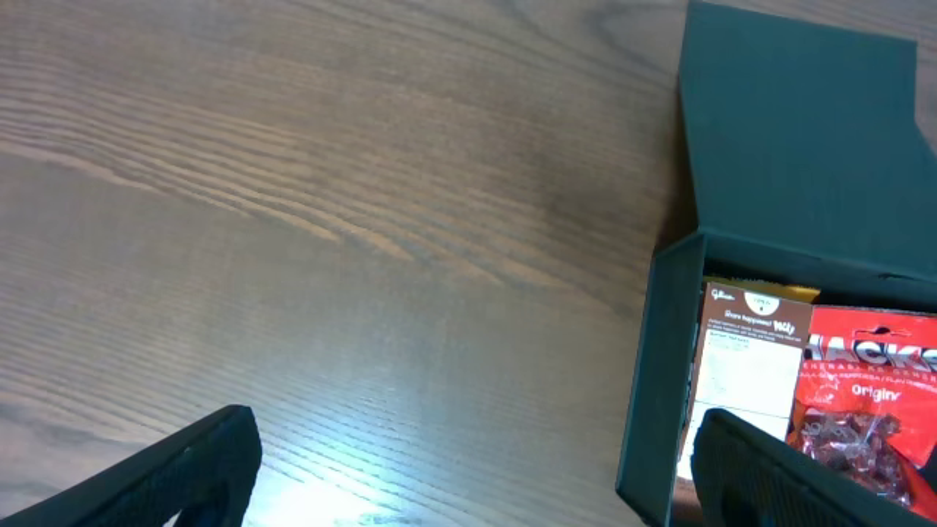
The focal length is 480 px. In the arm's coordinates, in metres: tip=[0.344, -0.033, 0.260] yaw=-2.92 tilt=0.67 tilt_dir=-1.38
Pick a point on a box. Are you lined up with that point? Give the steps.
Box: pixel (814, 163)
Where the gripper would land if lowered vertically: (462, 383)
Error right in the picture ≈ 0.261 m
Error up in the picture ≈ 0.162 m
Picture right, in the arm's axes = (cos(yaw), sin(yaw)) = (cos(-2.92), sin(-2.92)) = (-0.976, -0.220)
Picture up, in the arm's axes = (-sin(yaw), cos(yaw)) = (0.220, -0.976)
Move = error right * picture right + error up * picture up = 0.261 * (-0.976, -0.220) + 0.162 * (0.220, -0.976) = (-0.219, -0.216) m
Goal = tip + move = (0.344, -0.033) + (-0.219, -0.216) = (0.125, -0.249) m
Distance to move = sqrt((-0.219)^2 + (-0.216)^2) = 0.308 m
Lined up (within 0.02 m)? 0.308 >= 0.02, so no
